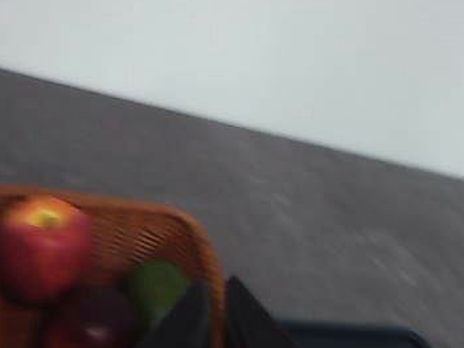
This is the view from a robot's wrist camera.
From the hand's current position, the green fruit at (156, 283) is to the left.
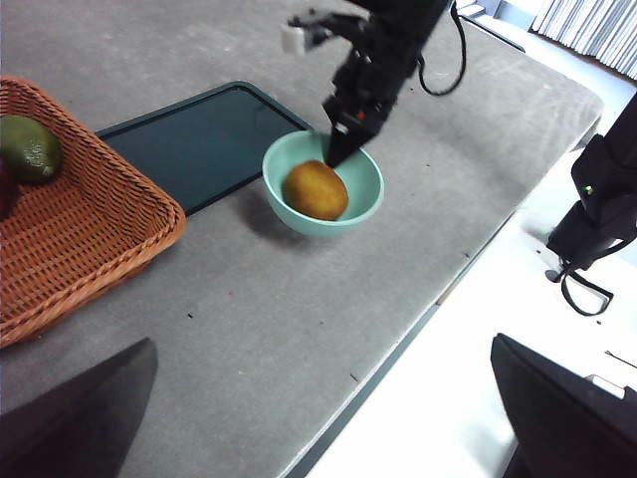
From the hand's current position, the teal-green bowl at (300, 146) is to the left.
